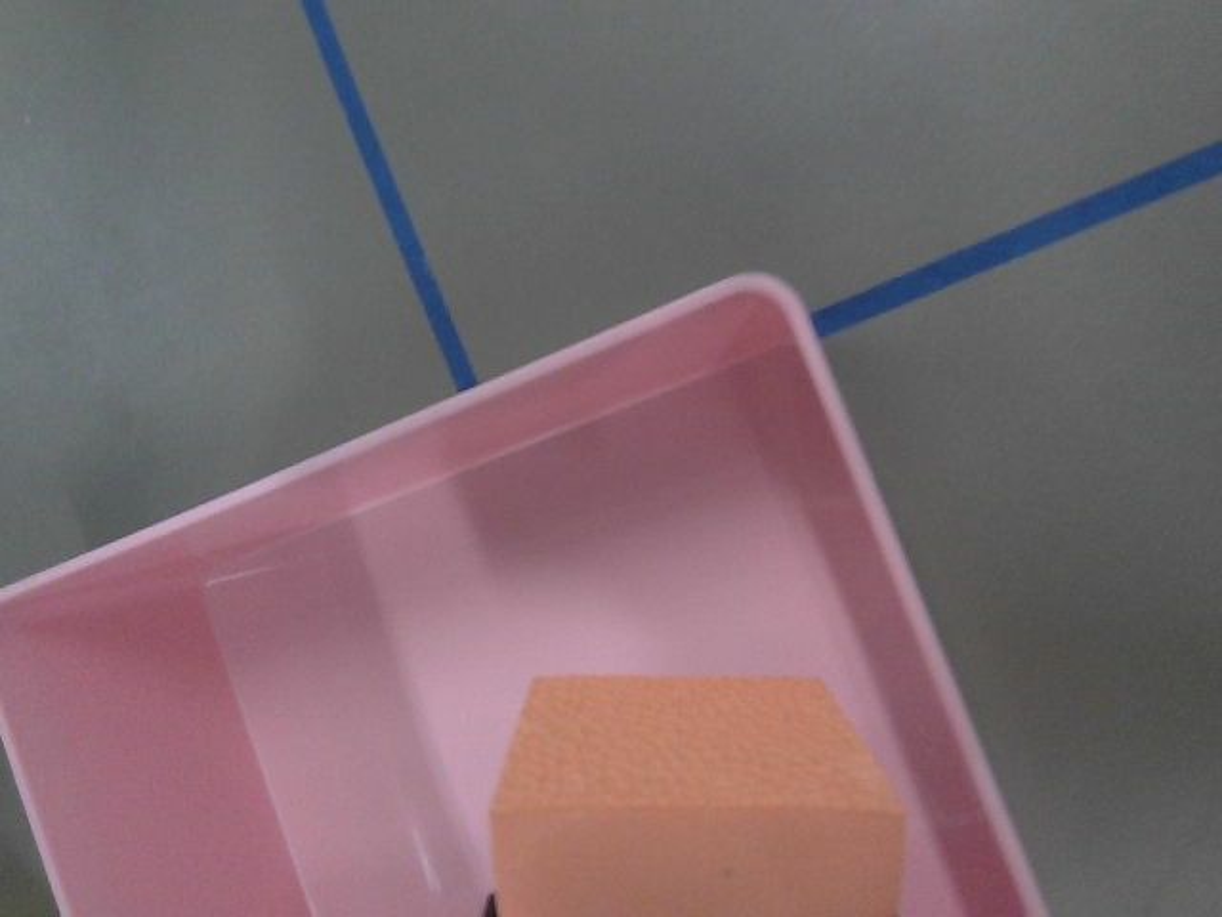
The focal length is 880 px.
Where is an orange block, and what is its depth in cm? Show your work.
Location: (695, 801)
Edges: (497, 796), (896, 796)
Size in pixels = 896 - 497 = 399 px
True size ~ 4.9 cm
Distance from the camera = focal length * true size / size in pixels = 880 * 4.9 / 399 = 10.8 cm
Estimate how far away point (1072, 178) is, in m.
0.29
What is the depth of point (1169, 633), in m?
0.29
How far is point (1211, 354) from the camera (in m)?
0.28
